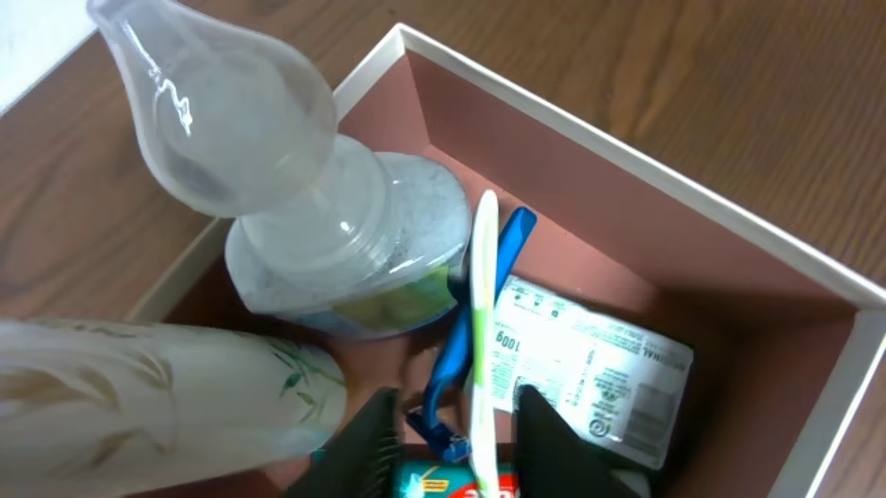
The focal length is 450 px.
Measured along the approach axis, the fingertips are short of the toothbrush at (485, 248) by 4 inches.
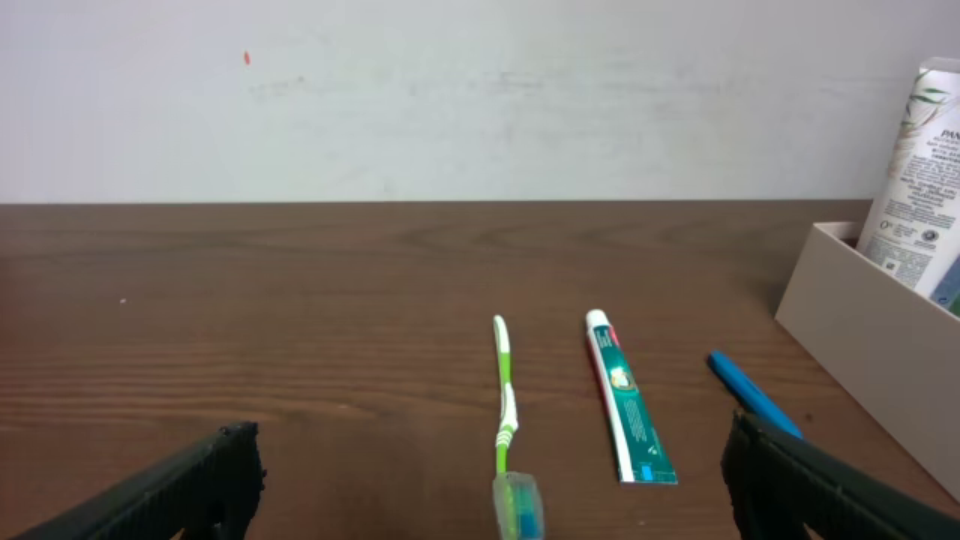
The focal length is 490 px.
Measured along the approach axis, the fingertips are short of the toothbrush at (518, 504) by 4 inches.
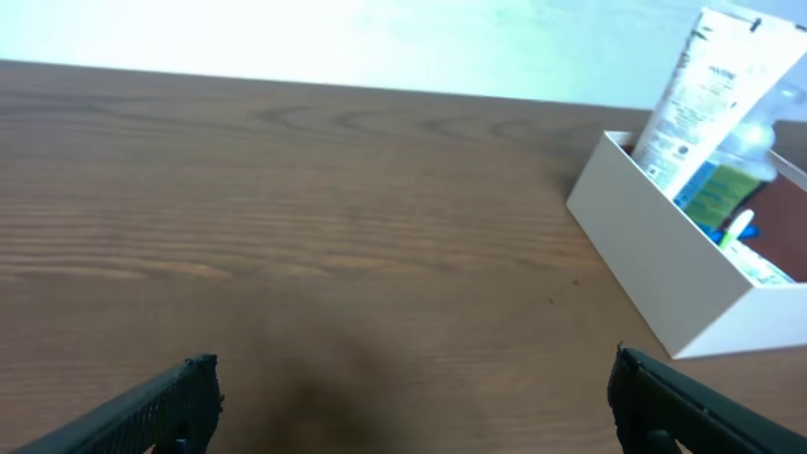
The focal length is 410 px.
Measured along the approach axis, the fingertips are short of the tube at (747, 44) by 10 inches.
